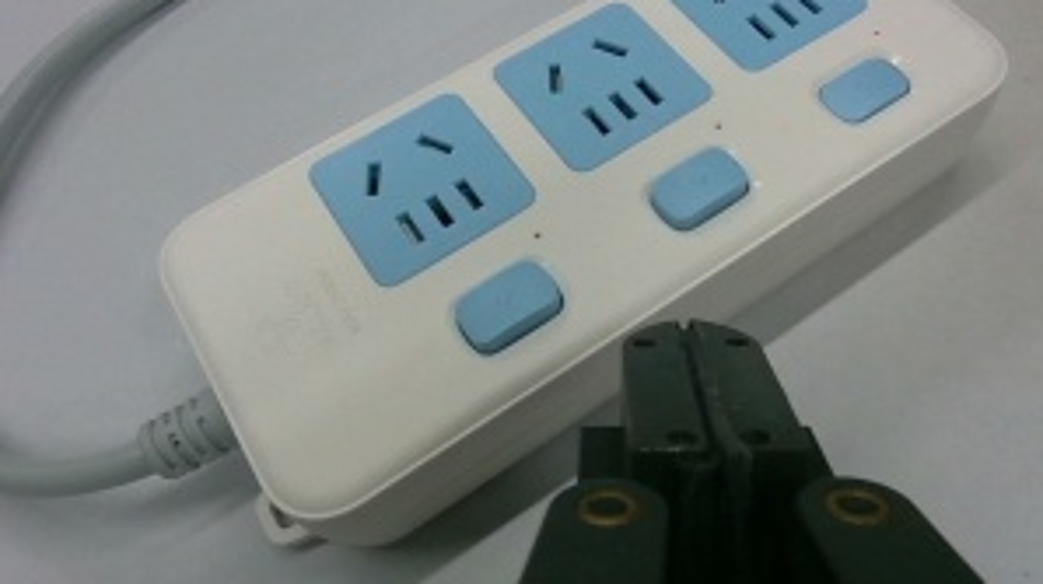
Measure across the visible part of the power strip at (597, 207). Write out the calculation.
True size ≈ 16.4 cm
Opposite edges: (230, 413), (954, 8)
Apparent size = √((954 - 230)² + (413 - 8)²) = 830 px
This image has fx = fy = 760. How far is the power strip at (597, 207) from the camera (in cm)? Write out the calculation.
Distance from the camera = focal length · true size / apparent size = 760 · 16.4 / 830 = 15.0 cm
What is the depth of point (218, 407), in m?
0.14
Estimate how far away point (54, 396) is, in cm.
16.2
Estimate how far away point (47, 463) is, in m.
0.14
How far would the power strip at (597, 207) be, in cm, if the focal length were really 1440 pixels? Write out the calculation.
Distance from the camera = focal length · true size / apparent size = 1440 · 16.4 / 830 = 28.5 cm
